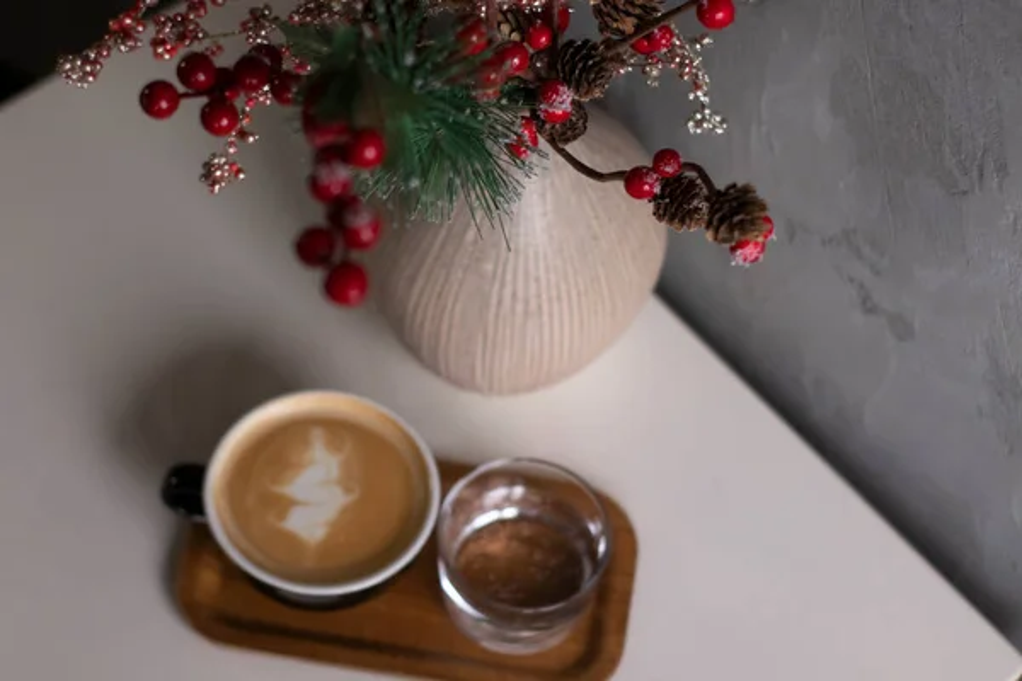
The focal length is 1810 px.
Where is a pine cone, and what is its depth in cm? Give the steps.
Location: (588, 67)
Opposite edges: (557, 62), (619, 72)
Size in the image = √((619 - 557)² + (72 - 62)²) = 63 px
True size ≈ 2.2 cm
Distance = focal length × true size / size in the image = 1810 × 2.2 / 63 = 63.2 cm
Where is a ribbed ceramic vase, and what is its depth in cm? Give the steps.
Location: (527, 274)
Opposite edges: (407, 346), (646, 206)
Size in the image = √((646 - 407)² + (346 - 206)²) = 277 px
True size ≈ 11.5 cm
Distance = focal length × true size / size in the image = 1810 × 11.5 / 277 = 75.1 cm
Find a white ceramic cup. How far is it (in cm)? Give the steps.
Location: (203, 504)
Opposite edges: (169, 474), (431, 528)
Size in the image = √((431 - 169)² + (528 - 474)²) = 268 px
True size ≈ 11.3 cm
Distance = focal length × true size / size in the image = 1810 × 11.3 / 268 = 76.3 cm
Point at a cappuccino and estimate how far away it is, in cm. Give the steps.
Location: (322, 492)
Opposite edges: (213, 501), (426, 482)
Size in the image = √((426 - 213)² + (501 - 482)²) = 214 px
True size ≈ 9.1 cm
Distance = focal length × true size / size in the image = 1810 × 9.1 / 214 = 77.0 cm
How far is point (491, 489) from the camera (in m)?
0.794
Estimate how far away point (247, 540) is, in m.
0.758
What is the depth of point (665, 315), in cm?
87.0
